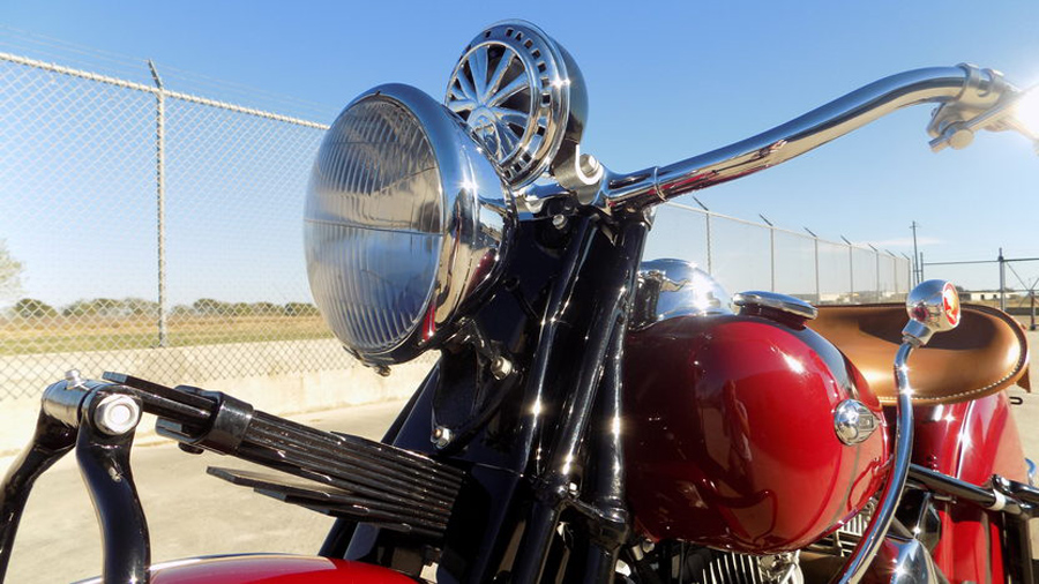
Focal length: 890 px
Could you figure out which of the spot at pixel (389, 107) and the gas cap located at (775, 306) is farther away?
The gas cap located at (775, 306) is farther.
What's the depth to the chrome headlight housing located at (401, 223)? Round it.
The chrome headlight housing located at (401, 223) sits about 67 cm away.
